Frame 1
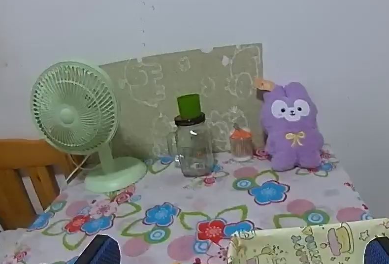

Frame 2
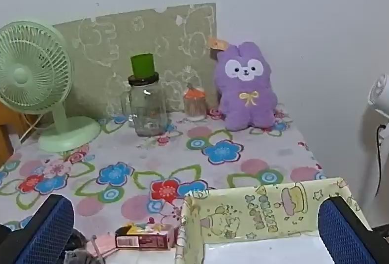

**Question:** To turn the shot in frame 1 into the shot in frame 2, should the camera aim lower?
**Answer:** yes

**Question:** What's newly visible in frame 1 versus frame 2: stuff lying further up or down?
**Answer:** up

